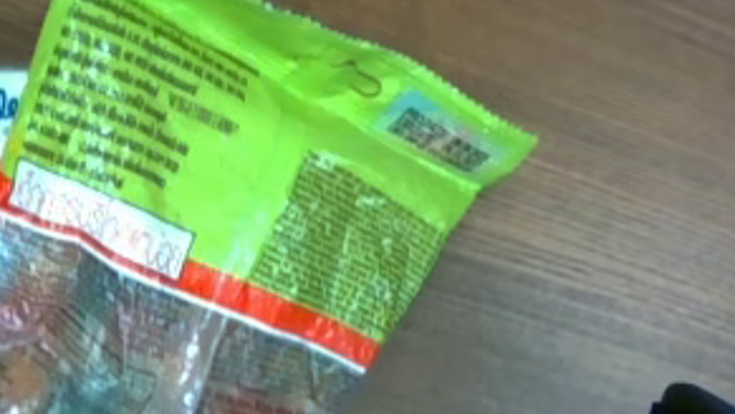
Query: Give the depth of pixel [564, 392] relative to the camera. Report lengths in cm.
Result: Roughly 31.4 cm.
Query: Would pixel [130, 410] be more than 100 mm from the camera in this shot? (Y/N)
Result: Y
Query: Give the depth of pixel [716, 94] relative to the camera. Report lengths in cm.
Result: 32.7 cm from the camera.
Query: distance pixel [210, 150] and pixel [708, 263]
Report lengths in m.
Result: Best guess: 0.214 m.
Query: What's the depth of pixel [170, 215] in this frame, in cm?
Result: 19.9 cm, roughly.
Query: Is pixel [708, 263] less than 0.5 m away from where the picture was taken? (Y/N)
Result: Y
